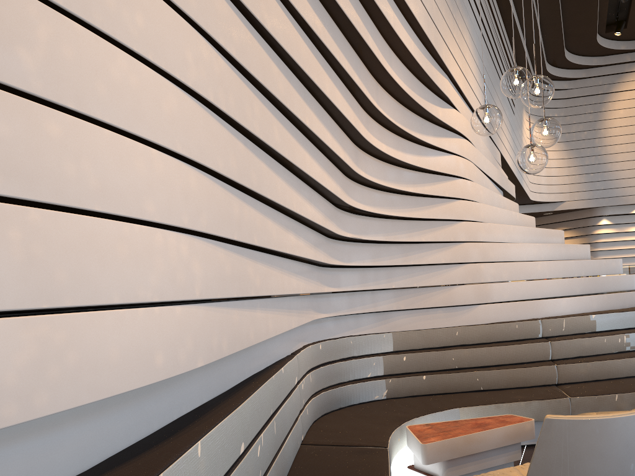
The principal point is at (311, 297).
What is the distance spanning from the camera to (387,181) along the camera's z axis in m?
3.86

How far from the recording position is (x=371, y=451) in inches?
119

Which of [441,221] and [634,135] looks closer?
[441,221]

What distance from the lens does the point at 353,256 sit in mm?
3938

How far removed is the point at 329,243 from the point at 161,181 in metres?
2.32

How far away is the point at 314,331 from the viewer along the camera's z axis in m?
3.95

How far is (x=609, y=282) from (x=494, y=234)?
169 cm

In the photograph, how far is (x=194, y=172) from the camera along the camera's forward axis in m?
1.43

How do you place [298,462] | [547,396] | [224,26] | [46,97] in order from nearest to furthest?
1. [46,97]
2. [224,26]
3. [298,462]
4. [547,396]

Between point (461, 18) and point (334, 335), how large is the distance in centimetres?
297

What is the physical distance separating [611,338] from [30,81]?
16.8 ft

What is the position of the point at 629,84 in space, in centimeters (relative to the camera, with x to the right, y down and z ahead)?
(654, -438, 1125)

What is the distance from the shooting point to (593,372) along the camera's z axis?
458cm

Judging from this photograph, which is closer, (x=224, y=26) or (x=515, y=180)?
(x=224, y=26)

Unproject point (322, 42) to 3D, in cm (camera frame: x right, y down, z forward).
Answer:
(5, -111, 238)

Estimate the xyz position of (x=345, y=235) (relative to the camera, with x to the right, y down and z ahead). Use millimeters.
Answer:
(223, -408, 3599)

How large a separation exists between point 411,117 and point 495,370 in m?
2.13

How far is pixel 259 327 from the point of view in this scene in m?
2.12

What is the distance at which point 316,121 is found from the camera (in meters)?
2.51

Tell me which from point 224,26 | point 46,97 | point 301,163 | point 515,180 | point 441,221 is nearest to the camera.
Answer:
point 46,97

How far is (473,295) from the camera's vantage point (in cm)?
470

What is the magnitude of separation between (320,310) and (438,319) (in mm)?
1277
